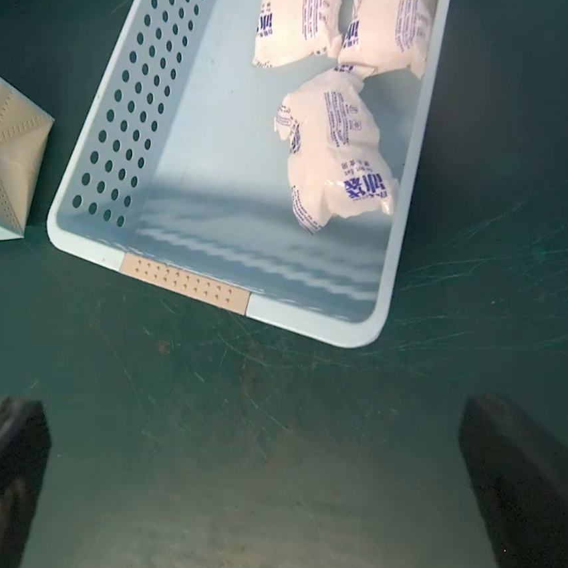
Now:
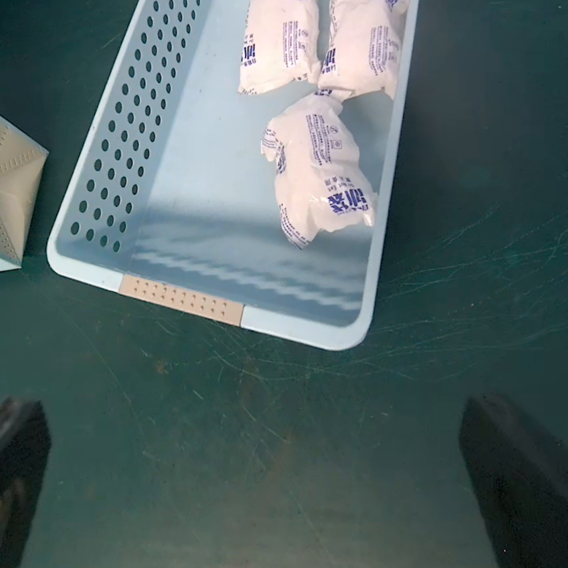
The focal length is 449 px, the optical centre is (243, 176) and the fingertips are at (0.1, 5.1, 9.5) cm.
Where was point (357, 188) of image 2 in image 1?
[375, 173]
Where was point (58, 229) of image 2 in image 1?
[59, 202]
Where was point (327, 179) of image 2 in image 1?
[344, 162]
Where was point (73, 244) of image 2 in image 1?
[74, 218]
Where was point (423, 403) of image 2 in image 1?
[433, 402]
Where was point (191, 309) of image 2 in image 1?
[194, 294]
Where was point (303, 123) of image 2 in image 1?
[321, 100]
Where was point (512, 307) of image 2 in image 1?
[537, 308]
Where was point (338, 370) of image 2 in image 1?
[346, 362]
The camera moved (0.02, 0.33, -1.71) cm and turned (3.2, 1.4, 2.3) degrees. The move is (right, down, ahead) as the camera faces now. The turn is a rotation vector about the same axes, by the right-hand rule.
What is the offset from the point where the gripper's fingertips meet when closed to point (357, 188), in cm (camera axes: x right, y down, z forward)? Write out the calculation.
Same point in image 1: (375, 173)
Lens distortion: small
Corrected for the turn = (375, 173) rotated by (-3.2, -1.4, -2.3) degrees = (364, 193)
Disparity in x = 364 - 357 = 7 px, too small to triangulate
Depth ≈ 28.7 cm
Right of the camera = (x - centre x) · depth / focal length = (357 - 243) · 28.7 / 449 = 7.3 cm
Down from the camera = (y - centre y) · depth / focal length = (188 - 176) · 28.7 / 449 = 0.8 cm
From the fingertips = (right, down, depth) - fingertips = (7.3, 0.8, 28.7) - (0.1, 5.1, 9.5) = (7.2, -4.3, 19.2) cm
Between the fingers? no
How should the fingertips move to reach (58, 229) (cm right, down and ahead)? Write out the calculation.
Same point in image 1: (59, 202)
Lens distortion: small
Corrected for the turn = (59, 202) rotated by (-3.2, -1.4, -2.3) degrees = (47, 235)
Disparity in x = 47 - 58 = -11 px
Pixels from centre = 47 - 243 = -196 px
Depth = (focal length · move right - pixels from centre · move ahead) / disparity = (449 · 0.02 - (-196) · (-1.71)) / (-11) = (8.98 - 335.16) / (-11) = -326.18 / (-11) = 29.7 cm
Right of the camera ≈ -12.2 cm
Down from the camera ≈ 3.3 cm
From the fingertips = (right, down, depth) - fingertips = (-12.2, 3.3, 29.7) - (0.1, 5.1, 9.5) = (-12.3, -1.8, 20.2) cm
Between the fingers? no
